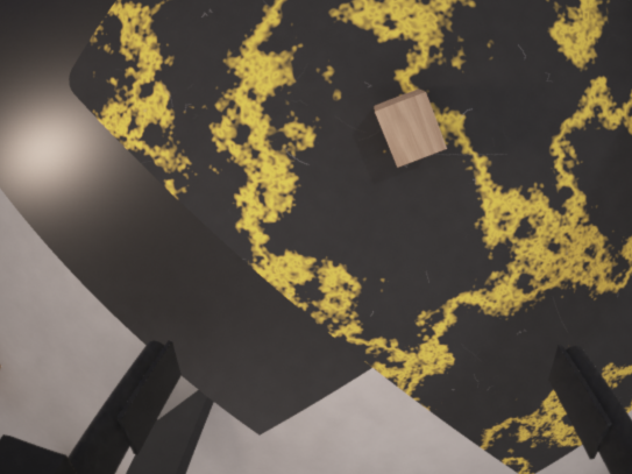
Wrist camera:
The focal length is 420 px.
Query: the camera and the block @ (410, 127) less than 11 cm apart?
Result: No.
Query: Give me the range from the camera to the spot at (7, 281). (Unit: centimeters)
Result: 160 cm.
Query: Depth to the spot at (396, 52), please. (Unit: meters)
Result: 0.27 m.
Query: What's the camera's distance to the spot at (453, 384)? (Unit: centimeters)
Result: 37 cm.
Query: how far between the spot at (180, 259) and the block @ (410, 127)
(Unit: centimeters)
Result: 22 cm.
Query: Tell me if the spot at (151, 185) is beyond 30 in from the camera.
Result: No.
